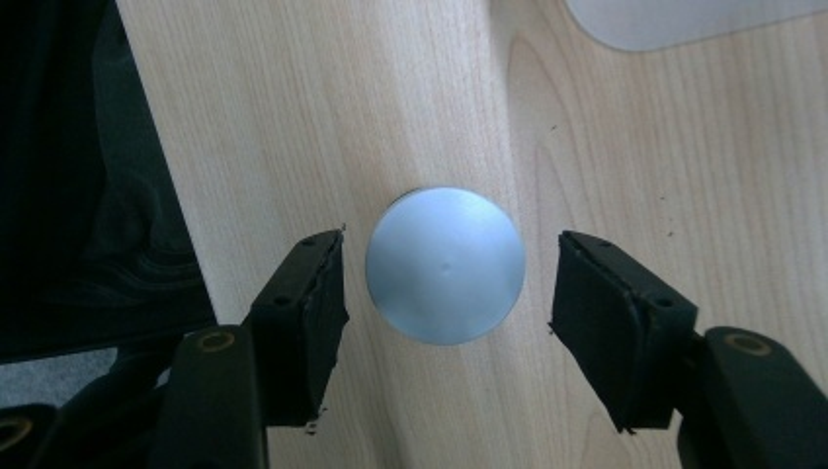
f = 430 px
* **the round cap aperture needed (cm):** 3.9
